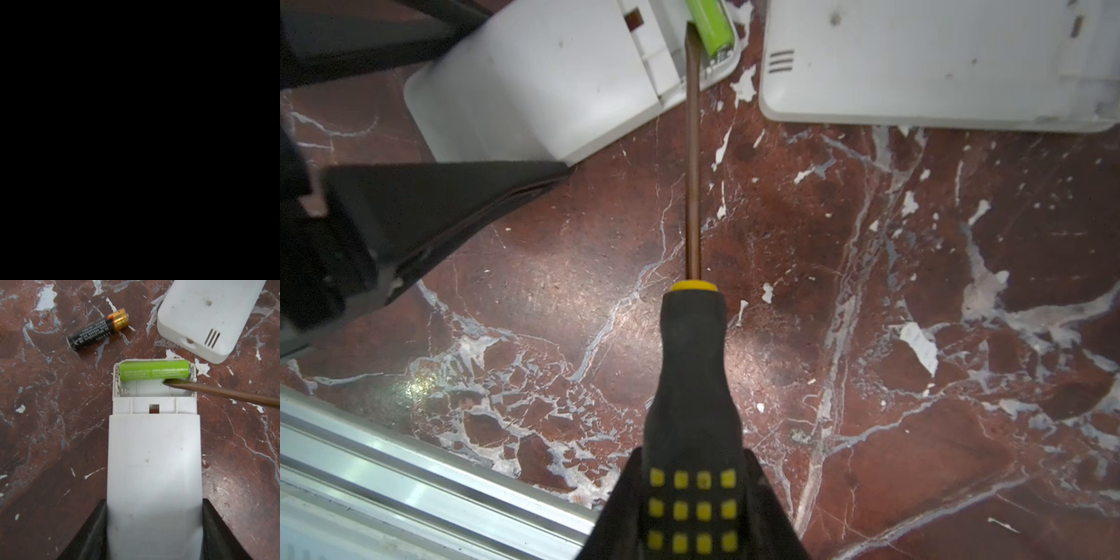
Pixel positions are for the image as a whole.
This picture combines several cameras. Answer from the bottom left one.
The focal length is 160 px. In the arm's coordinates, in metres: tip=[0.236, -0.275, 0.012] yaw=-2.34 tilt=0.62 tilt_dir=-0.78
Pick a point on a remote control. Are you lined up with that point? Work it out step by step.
Remote control: pixel (154, 461)
Spot straight below the gripper: (155, 510)
Gap right in the image: about 0.000 m
Gap up in the image: about 0.028 m
Image right, in the arm's axes = (cos(yaw), sin(yaw)) = (cos(-2.34), sin(-2.34)) = (-0.696, -0.718)
Image up, in the arm's axes = (-sin(yaw), cos(yaw)) = (0.718, -0.696)
Move = gap right * image right + gap up * image up = 0.000 * (-0.696, -0.718) + 0.028 * (0.718, -0.696) = (0.020, -0.019) m
Goal = tip + move = (0.236, -0.275) + (0.020, -0.019) = (0.256, -0.294) m
Length of the move = sqrt(0.020^2 + (-0.019)^2) = 0.028 m
Lined up (within 0.02 m)? 0.028 >= 0.02, so no
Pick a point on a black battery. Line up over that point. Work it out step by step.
Black battery: pixel (98, 329)
Spot straight below the gripper: (155, 510)
Gap right in the image: about -0.037 m
Gap up in the image: about 0.106 m
Image right, in the arm's axes = (cos(yaw), sin(yaw)) = (cos(-2.34), sin(-2.34)) = (-0.696, -0.718)
Image up, in the arm's axes = (-sin(yaw), cos(yaw)) = (0.718, -0.696)
Move = gap right * image right + gap up * image up = -0.037 * (-0.696, -0.718) + 0.106 * (0.718, -0.696) = (0.102, -0.047) m
Goal = tip + move = (0.236, -0.275) + (0.102, -0.047) = (0.338, -0.322) m
Length of the move = sqrt(0.102^2 + (-0.047)^2) = 0.112 m
Already lined up (within 0.02 m)? 0.112 >= 0.02, so no
